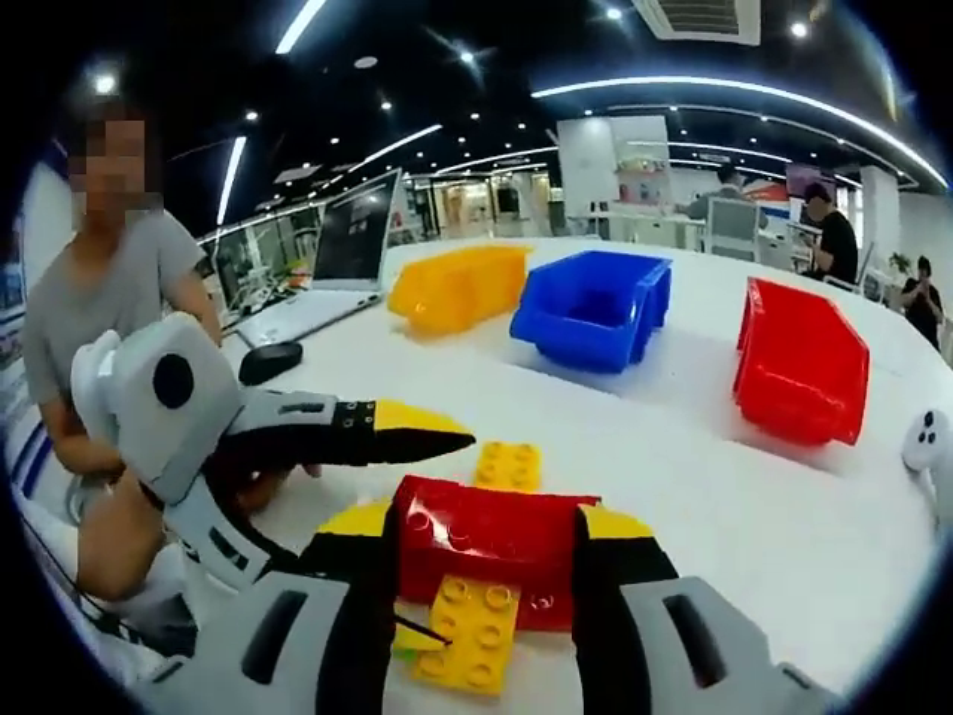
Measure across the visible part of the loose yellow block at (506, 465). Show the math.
True size ≈ 3.1 cm
Endpoints: (477, 462), (541, 469)
Size in the image = √((541 - 477)² + (469 - 462)²) = 64 px
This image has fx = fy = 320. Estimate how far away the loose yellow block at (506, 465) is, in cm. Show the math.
Depth = focal length · true size / size in the image = 320 · 3.1 / 64 = 15.5 cm
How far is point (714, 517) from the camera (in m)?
0.12
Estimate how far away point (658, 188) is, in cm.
284.6
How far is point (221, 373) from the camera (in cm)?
11.2
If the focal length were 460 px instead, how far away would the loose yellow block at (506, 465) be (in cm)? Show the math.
Depth = focal length · true size / size in the image = 460 · 3.1 / 64 = 22.3 cm
